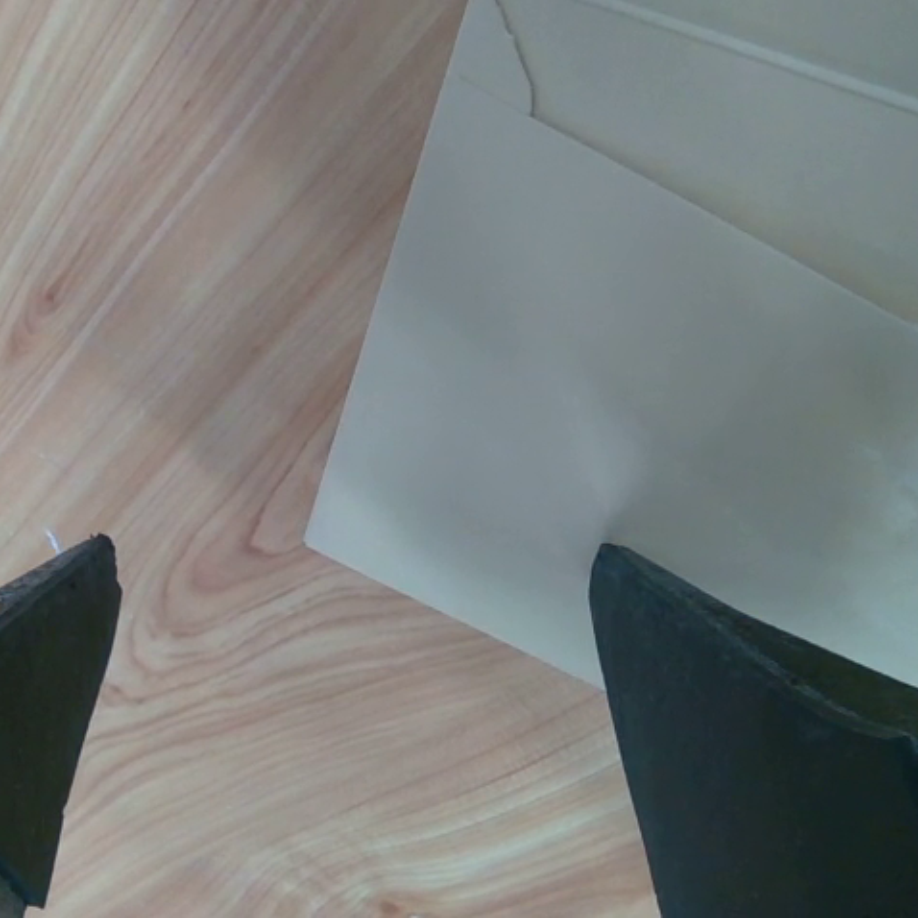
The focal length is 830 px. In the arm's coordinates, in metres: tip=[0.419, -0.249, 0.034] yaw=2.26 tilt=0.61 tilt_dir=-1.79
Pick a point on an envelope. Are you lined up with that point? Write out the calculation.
Envelope: pixel (644, 385)
Going straight down, the gripper lands at: (391, 519)
Gap right in the image ≈ 0.043 m
Gap up in the image ≈ 0.035 m
Image right, in the arm's axes = (cos(yaw), sin(yaw)) = (cos(2.26), sin(2.26)) = (-0.636, 0.772)
Image up, in the arm's axes = (-sin(yaw), cos(yaw)) = (-0.772, -0.636)
Move = gap right × image right + gap up × image up = 0.043 × (-0.636, 0.772) + 0.035 × (-0.772, -0.636) = (-0.054, 0.011) m
Goal = tip + move = (0.419, -0.249) + (-0.054, 0.011) = (0.365, -0.238) m
Distance to move = √((-0.054)² + 0.011²) = 0.055 m
Lined up (within 0.02 m)? 0.055 ≥ 0.02, so no
